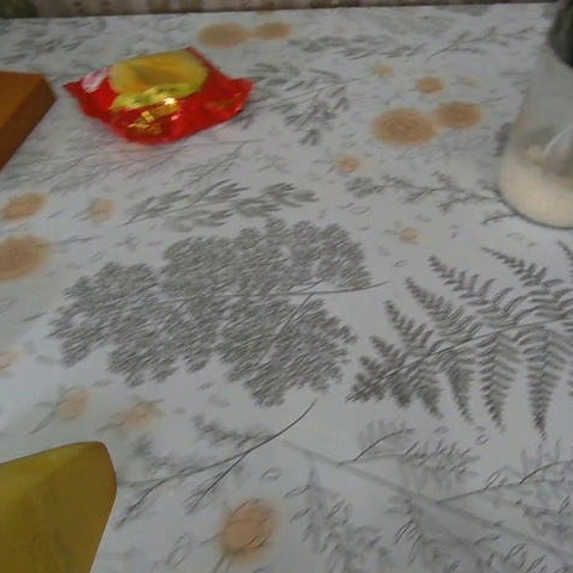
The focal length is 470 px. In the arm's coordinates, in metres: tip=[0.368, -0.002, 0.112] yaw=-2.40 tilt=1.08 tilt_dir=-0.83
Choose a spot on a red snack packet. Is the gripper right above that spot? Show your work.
Red snack packet: at (158, 98)
Going straight down, the gripper lands at: (343, 541)
Gap right in the image ≈ -0.110 m
Gap up in the image ≈ 0.239 m
Image right, in the arm's axes = (cos(yaw), sin(yaw)) = (cos(-2.40), sin(-2.40)) = (-0.737, -0.675)
Image up, in the arm's axes = (-sin(yaw), cos(yaw)) = (0.675, -0.737)
Move = gap right · image right + gap up · image up = -0.110 · (-0.737, -0.675) + 0.239 · (0.675, -0.737) = (0.242, -0.102) m
Goal = tip + move = (0.368, -0.002) + (0.242, -0.102) = (0.610, -0.104) m
Length of the move = √(0.242² + (-0.102)²) = 0.263 m
Lined up (within 0.02 m)? 0.263 ≥ 0.02, so no
